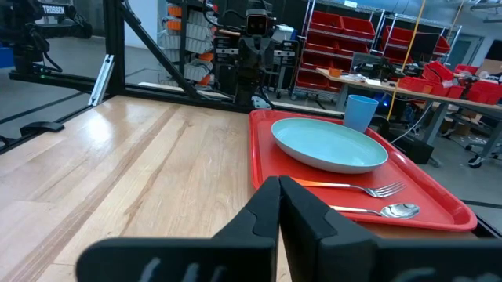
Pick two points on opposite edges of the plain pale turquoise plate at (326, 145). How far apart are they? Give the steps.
True size ≈ 22.6 cm
Opposite edges: (272, 131), (384, 161)
Apparent size = sqrt((384 - 272)^2 + (161 - 131)^2) = 116 px
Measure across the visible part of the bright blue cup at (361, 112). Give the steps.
True size ≈ 7.0 cm
Opposite edges: (346, 107), (372, 117)
Apparent size = sqrt((372 - 346)^2 + (117 - 107)^2) = 28 px
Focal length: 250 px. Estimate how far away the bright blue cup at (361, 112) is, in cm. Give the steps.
Distance = focal length * true size / apparent size = 250 * 7.0 / 28 = 62.5 cm
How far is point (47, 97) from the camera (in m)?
2.95
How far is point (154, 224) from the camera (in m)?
0.29
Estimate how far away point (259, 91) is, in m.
0.75
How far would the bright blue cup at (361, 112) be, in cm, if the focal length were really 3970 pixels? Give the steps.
Distance = focal length * true size / apparent size = 3970 * 7.0 / 28 = 992.5 cm
